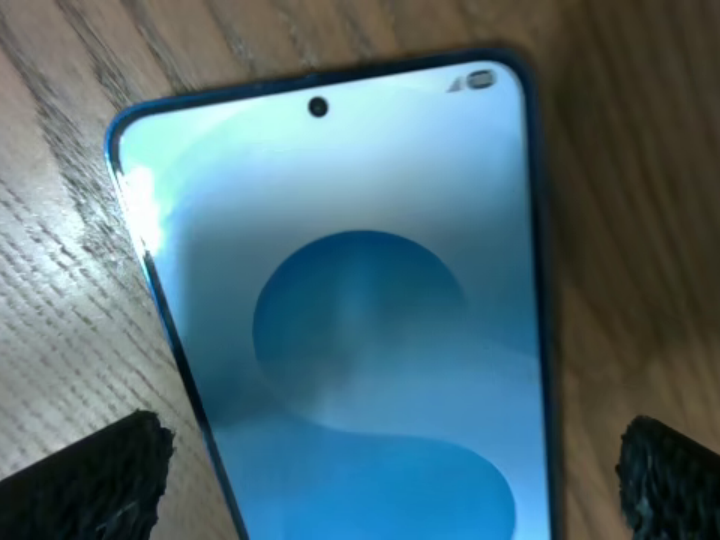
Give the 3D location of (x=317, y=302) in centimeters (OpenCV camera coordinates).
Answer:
(-0.8, 0.7, 10.0)

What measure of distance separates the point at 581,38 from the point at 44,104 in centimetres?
10.0

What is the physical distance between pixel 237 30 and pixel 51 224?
52 mm

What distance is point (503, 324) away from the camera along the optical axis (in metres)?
0.103

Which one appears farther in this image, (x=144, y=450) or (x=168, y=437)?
(x=168, y=437)

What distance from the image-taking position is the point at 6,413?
0.368 ft

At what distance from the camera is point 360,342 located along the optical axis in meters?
0.103

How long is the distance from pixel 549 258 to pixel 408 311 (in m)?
0.033

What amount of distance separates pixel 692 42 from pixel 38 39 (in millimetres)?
121

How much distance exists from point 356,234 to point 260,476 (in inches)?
2.42

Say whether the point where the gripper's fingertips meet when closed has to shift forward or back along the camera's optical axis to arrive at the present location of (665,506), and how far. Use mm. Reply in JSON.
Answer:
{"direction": "back", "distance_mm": 18}

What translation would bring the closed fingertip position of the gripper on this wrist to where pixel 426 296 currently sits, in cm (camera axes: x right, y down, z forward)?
(0.7, -2.8, 0.6)

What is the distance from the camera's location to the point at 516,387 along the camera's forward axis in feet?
0.356

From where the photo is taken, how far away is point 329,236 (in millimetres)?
96

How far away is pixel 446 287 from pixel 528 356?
0.026 metres

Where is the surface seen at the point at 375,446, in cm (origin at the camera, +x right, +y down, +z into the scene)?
(0.4, 4.1, 11.2)

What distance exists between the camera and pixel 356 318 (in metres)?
0.102

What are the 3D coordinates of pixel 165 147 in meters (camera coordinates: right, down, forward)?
(-0.035, -0.022, 0.091)

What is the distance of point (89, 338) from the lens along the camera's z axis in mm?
107

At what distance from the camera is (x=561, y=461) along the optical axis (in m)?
0.122

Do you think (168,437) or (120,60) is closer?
(120,60)

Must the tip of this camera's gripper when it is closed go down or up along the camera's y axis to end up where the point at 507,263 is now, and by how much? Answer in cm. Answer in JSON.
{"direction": "up", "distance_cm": 3.5}

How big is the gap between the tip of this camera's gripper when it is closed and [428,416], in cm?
1.7

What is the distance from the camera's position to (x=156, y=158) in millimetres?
92
